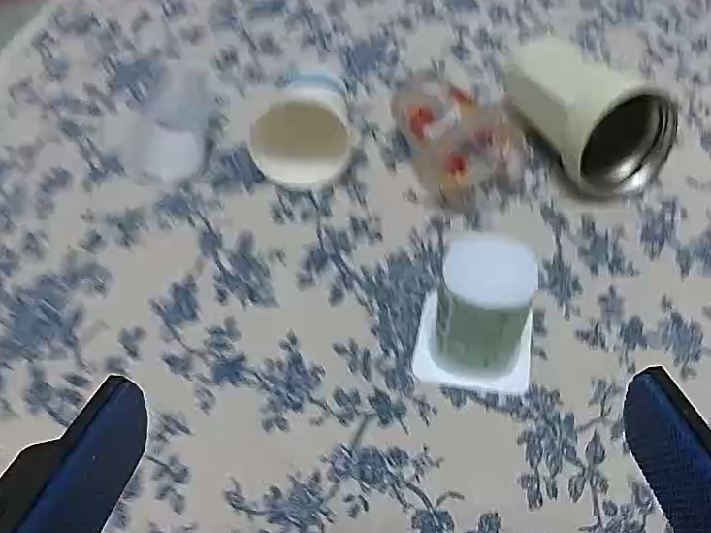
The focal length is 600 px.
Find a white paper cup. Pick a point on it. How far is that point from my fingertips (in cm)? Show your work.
Where the fingertips would meet: at (387, 365), depth ≈ 13.1 cm
White paper cup: at (299, 139), depth ≈ 40.3 cm
Ahead = object depth - fingertip depth = 40.3 - 13.1 = 27.2 cm
Right of the fingertips ≈ -6.1 cm
Down from the fingertips ≈ -8.3 cm
Total distance = √(ahead² + right² + down²) = √(27.2² + (-6.1)² + (-8.3)²) = 29.1 cm
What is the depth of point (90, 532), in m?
0.081
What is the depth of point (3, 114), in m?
0.493
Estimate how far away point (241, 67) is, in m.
0.556
